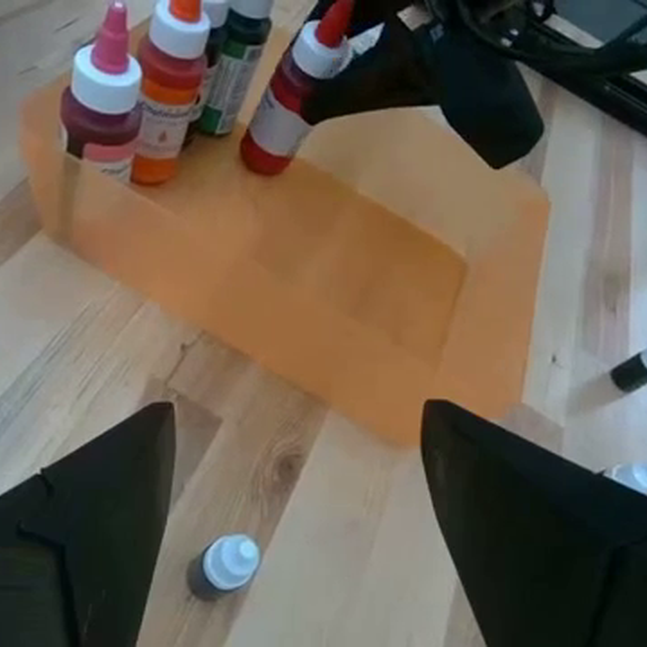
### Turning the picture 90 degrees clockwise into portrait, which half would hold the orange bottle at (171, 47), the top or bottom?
Top

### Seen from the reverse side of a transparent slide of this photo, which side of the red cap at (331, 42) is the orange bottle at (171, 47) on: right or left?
Right

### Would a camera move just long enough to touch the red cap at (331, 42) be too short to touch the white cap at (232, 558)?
No

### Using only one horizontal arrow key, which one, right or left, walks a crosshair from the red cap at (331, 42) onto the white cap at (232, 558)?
Left

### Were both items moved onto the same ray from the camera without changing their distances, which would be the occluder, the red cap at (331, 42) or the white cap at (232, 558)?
The white cap

